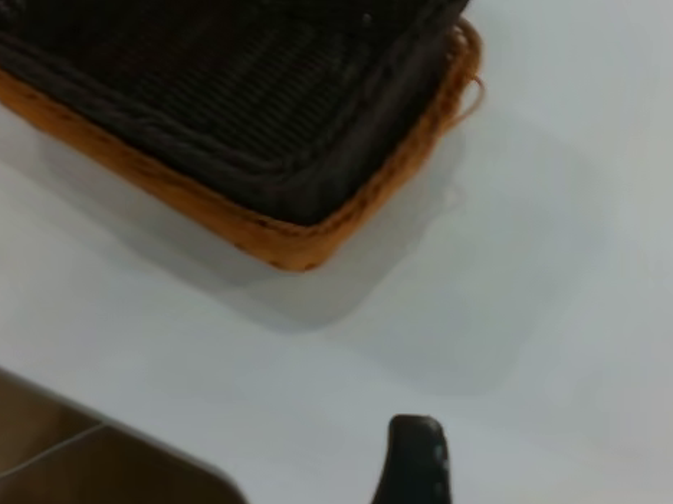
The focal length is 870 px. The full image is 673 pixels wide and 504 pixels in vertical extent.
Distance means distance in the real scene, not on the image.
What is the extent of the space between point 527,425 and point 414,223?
145 millimetres

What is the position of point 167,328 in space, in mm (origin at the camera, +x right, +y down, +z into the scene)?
(-101, 46, 522)

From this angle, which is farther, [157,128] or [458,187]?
[458,187]

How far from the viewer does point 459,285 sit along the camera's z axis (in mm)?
539

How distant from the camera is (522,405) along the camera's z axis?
500 millimetres

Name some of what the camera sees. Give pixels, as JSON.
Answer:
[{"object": "cable", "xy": [9, 468]}]

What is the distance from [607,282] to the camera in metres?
0.541

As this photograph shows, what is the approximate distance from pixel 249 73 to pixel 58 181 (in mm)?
144

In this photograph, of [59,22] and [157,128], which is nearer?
[157,128]

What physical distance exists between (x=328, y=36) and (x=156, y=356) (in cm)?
23.9

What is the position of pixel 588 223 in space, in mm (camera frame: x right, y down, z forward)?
(161, -18, 562)

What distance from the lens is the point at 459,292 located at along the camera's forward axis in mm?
536

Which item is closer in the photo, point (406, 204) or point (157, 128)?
point (157, 128)

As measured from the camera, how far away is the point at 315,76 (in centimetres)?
56.1

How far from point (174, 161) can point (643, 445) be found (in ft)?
0.985

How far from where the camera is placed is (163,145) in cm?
41.8

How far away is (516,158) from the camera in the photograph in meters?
0.587

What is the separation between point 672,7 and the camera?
65.7 centimetres
